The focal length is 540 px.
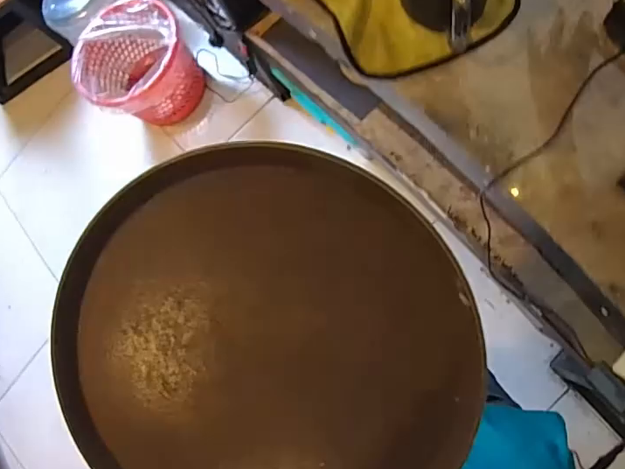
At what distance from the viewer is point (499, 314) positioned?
1.452 metres

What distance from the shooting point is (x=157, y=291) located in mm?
418

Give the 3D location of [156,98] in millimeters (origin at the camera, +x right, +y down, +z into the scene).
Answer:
(-427, -374, 1394)

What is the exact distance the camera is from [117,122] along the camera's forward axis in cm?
179.2

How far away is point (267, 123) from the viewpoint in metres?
1.531

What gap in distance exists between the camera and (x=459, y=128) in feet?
1.822

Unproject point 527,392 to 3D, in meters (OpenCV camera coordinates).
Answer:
(0.569, 0.416, 1.296)

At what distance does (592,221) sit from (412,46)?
27.8 cm

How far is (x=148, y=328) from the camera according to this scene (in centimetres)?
41.7

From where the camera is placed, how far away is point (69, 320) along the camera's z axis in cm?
41.3

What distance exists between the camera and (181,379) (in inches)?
16.34

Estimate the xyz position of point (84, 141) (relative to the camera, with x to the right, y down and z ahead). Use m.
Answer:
(-0.805, -0.330, 1.750)

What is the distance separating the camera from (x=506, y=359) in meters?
1.353
